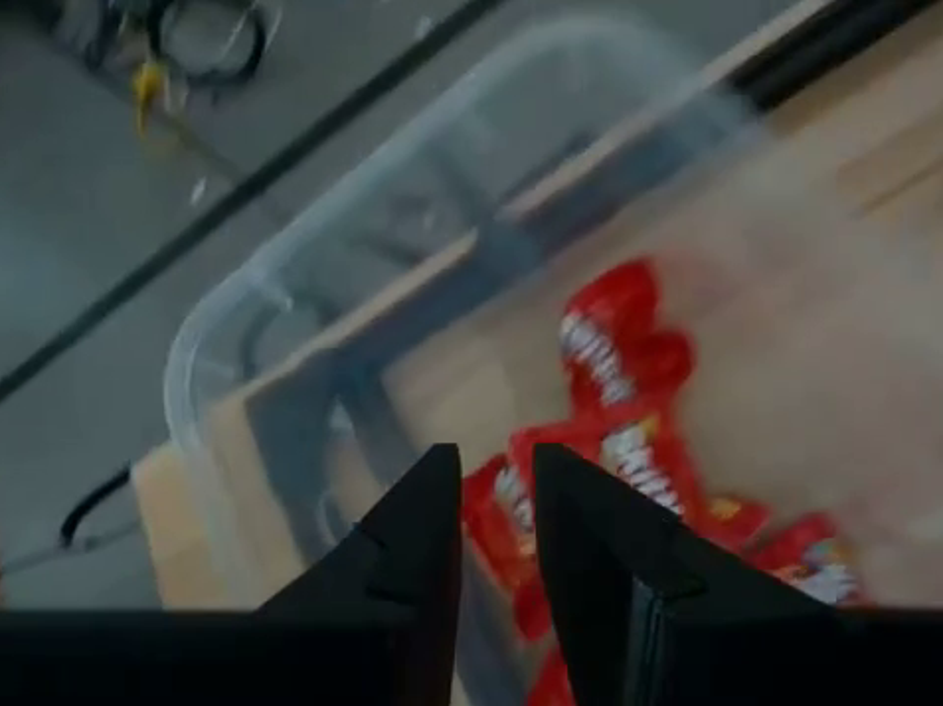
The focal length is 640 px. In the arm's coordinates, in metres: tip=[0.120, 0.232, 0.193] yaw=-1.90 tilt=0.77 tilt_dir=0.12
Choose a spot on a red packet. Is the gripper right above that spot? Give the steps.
Red packet: at (805, 556)
Where the gripper would land: (630, 537)
Offset right in the picture ≈ 0.066 m
Offset up in the picture ≈ -0.010 m
Picture right, in the arm's axes = (cos(yaw), sin(yaw)) = (cos(-1.90), sin(-1.90)) = (-0.323, -0.946)
Picture up, in the arm's axes = (-sin(yaw), cos(yaw)) = (0.946, -0.323)
Move = offset right × picture right + offset up × picture up = 0.066 × (-0.323, -0.946) + (-0.010) × (0.946, -0.323) = (-0.031, -0.059) m
Goal = tip + move = (0.120, 0.232) + (-0.031, -0.059) = (0.089, 0.173) m
Distance to move = √((-0.031)² + (-0.059)²) = 0.067 m
Lined up (within 0.02 m)? 0.067 ≥ 0.02, so no
